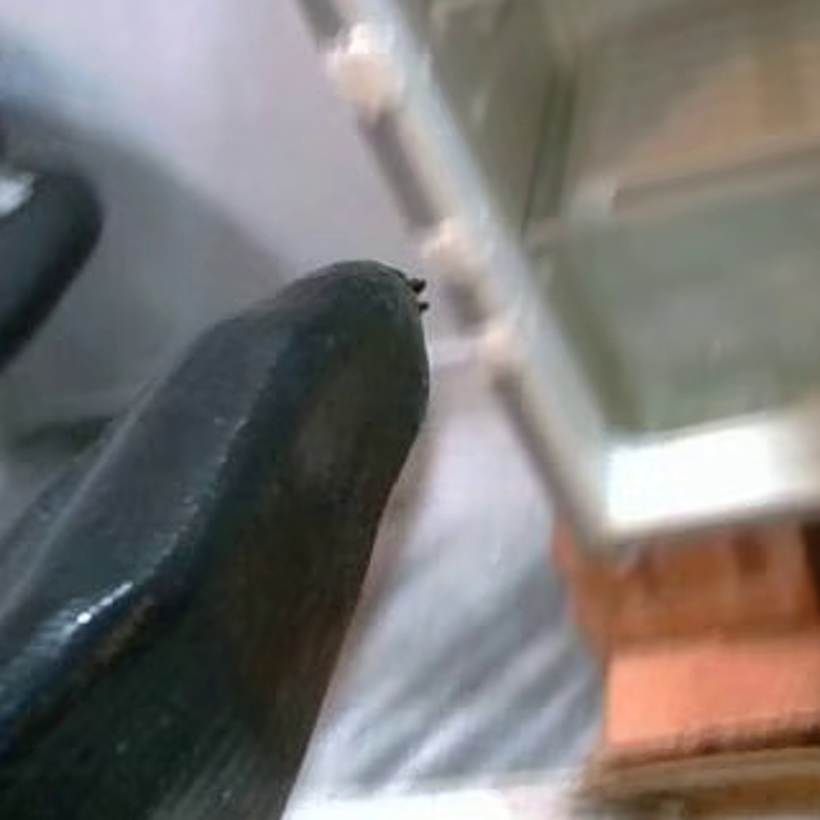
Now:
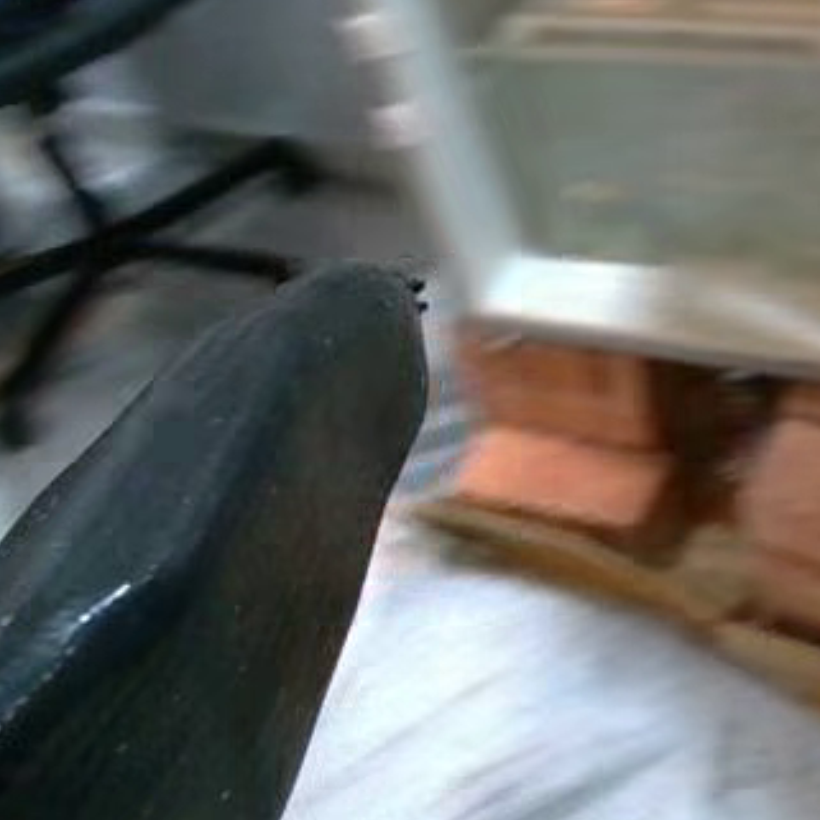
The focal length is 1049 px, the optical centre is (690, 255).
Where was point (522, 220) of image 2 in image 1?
[613, 411]
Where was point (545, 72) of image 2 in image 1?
[630, 235]
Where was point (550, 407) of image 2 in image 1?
[696, 611]
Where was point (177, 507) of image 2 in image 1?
on the gripper
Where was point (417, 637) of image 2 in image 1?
out of view
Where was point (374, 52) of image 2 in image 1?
[453, 270]
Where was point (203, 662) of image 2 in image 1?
on the gripper
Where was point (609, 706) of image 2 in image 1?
out of view
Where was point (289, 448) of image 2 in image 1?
on the gripper
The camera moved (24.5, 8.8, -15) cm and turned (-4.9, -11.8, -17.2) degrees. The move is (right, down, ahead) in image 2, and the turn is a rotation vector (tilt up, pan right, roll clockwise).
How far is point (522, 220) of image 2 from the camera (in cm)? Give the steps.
Match in image 1: (613, 411)
Lens distortion: small
Without the rotation = (613, 411) rotated by (4.9, 11.8, 17.2) degrees = (797, 324)
Parallax in x = 797 - 522 = 275 px
Pixels from centre = 797 - 690 = 107 px
Depth = (focal length * move right - pixels from centre * move ahead) / parallax = (1049 * 24.5 - 107 * (-15)) / 275 = (25700.5 - (-1605)) / 275 = 27305.5 / 275 = 99.3 cm
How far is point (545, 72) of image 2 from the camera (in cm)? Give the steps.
Match in image 1: (630, 235)
Lens distortion: small
Without the rotation = (630, 235) rotated by (4.9, 11.8, 17.2) degrees = (867, 161)
Parallax in x = 867 - 545 = 322 px
Pixels from centre = 867 - 690 = 177 px
Depth = (focal length * move right - pixels from centre * move ahead) / parallax = (1049 * 24.5 - 177 * (-15)) / 322 = (25700.5 - (-2655)) / 322 = 28355.5 / 322 = 88.1 cm
